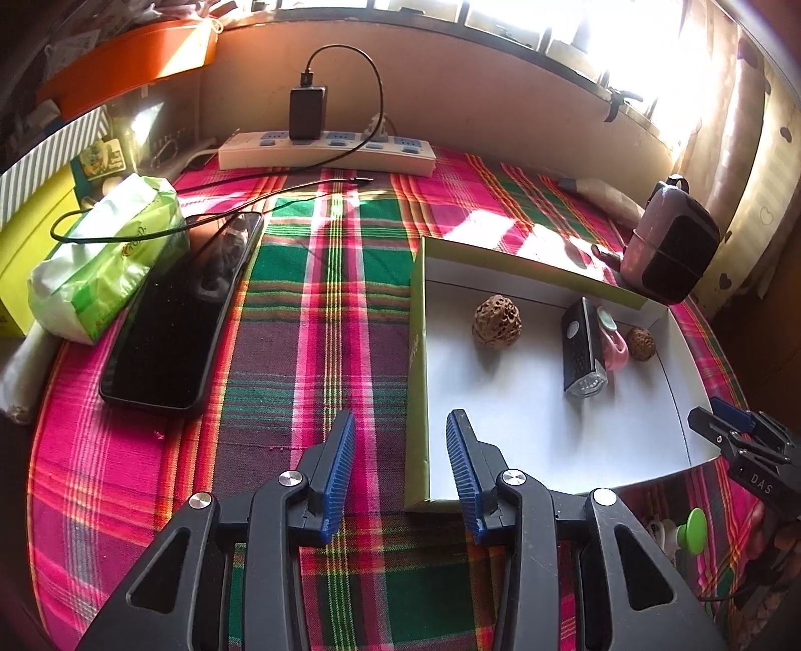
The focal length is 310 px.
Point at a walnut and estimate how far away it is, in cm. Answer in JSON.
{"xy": [496, 324], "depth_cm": 16.6}
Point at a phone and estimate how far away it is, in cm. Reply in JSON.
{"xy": [159, 364], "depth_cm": 12.6}
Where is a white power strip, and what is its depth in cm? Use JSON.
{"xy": [265, 147], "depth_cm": 27.1}
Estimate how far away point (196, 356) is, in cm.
13.4
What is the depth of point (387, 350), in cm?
16.8
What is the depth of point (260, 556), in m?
0.049
